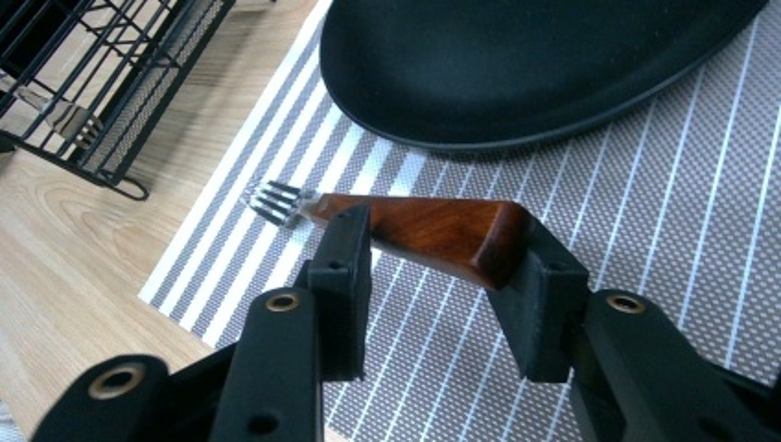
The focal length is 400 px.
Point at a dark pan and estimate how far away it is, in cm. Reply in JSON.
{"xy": [457, 74], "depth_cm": 20.3}
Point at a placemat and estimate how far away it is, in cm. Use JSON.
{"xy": [652, 192], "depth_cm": 14.6}
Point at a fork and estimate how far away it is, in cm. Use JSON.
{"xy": [457, 234], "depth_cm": 8.5}
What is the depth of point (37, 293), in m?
0.304
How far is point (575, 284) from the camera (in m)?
0.072
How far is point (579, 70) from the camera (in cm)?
17.2
